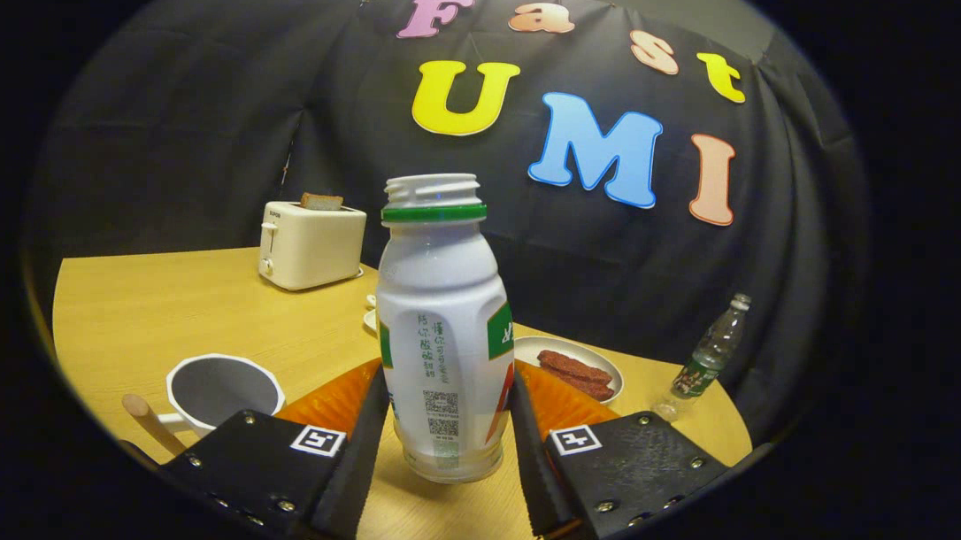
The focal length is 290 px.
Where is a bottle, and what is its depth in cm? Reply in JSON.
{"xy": [446, 333], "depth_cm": 8.6}
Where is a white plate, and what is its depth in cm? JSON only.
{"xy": [528, 344], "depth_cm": 43.4}
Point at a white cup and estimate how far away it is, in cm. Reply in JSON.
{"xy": [226, 377], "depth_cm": 13.6}
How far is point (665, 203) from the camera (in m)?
0.562
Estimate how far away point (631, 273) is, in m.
0.607
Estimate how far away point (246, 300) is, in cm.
39.0
